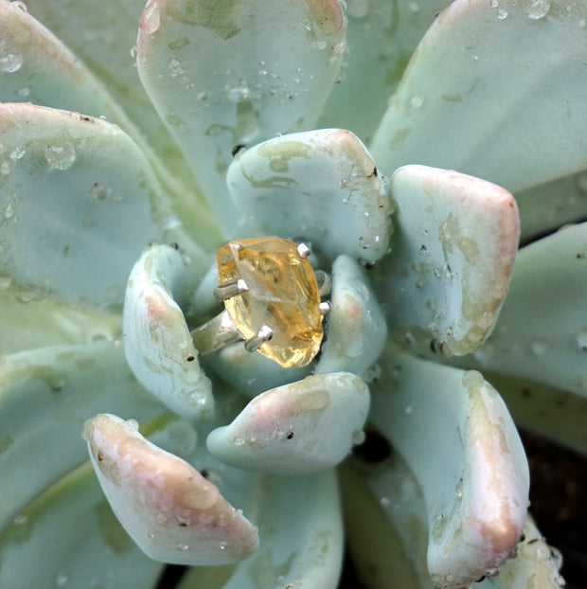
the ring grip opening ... 16 millimetres
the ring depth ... 132 millimetres
